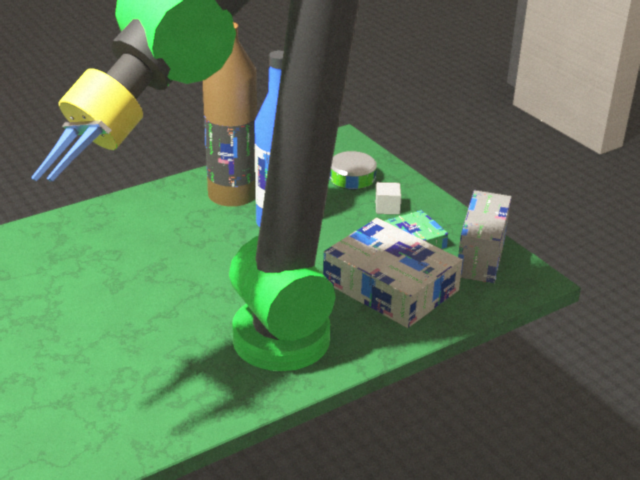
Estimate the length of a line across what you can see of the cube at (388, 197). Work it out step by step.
Actual size ≈ 5.1 cm
Opposite edges: (388, 183), (388, 213)
Size in pixels = 213 - 183 = 30 px
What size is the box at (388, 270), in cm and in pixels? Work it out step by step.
Actual size ≈ 18.6 cm
Opposite edges: (335, 244), (445, 299)
Size in pixels = sqrt((445 - 335)^2 + (299 - 244)^2) = 123 px
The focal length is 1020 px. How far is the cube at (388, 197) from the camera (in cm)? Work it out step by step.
Distance from the camera = focal length * actual size / size in pixels = 1020 * 5.1 / 30 = 173.4 cm
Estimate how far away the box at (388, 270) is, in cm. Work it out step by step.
Distance from the camera = focal length * actual size / size in pixels = 1020 * 18.6 / 123 = 154.2 cm
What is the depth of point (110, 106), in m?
1.138
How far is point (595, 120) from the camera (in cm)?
342.3
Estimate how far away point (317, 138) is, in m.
1.259
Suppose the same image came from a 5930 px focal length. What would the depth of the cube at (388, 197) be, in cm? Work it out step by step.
Distance from the camera = focal length * actual size / size in pixels = 5930 * 5.1 / 30 = 1008.1 cm
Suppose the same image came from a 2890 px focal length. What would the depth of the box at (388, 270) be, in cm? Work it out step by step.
Distance from the camera = focal length * actual size / size in pixels = 2890 * 18.6 / 123 = 437.0 cm
